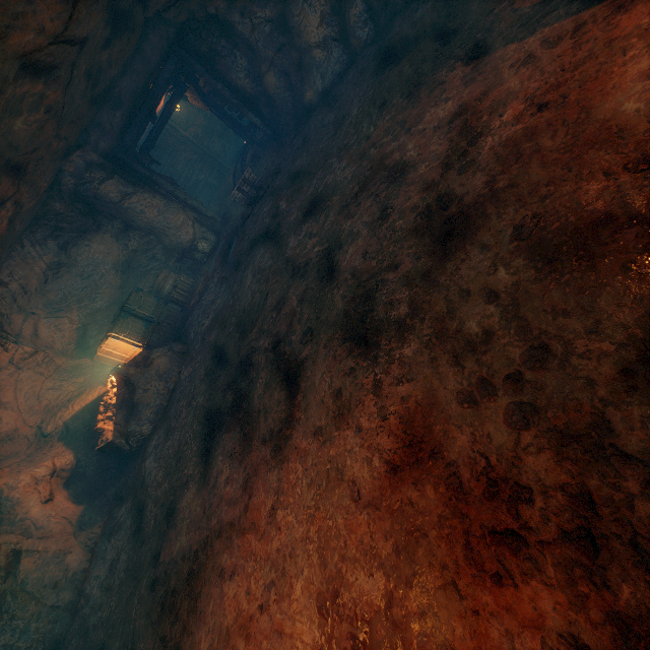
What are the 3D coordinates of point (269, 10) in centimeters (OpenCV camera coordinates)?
(-174, -987, 1020)

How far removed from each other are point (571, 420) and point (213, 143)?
23659 mm

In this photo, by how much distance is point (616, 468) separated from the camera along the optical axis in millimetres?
1728

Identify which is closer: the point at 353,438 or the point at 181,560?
the point at 353,438

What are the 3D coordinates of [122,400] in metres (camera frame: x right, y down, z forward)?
(-5.67, 2.12, 9.10)

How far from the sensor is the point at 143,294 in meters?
10.9

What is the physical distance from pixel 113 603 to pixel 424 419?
7054mm

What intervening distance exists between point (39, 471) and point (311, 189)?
9970mm

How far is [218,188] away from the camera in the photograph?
20328 millimetres

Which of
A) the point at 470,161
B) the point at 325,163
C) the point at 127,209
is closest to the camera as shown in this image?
the point at 470,161

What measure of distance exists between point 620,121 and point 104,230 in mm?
14301

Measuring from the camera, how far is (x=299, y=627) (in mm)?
2846

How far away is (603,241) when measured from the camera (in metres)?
2.31

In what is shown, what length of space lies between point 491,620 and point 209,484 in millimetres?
4381

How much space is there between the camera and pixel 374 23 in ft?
30.1

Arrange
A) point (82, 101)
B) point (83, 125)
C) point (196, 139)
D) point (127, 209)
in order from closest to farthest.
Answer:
1. point (82, 101)
2. point (83, 125)
3. point (127, 209)
4. point (196, 139)

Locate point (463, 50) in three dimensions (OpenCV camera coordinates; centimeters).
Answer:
(217, -430, 509)

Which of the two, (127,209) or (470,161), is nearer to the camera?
(470,161)

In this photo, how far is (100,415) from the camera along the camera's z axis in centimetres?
909

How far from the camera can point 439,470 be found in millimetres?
2521

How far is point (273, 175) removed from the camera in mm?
10875

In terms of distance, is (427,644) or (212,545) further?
(212,545)

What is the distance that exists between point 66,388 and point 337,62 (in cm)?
1366
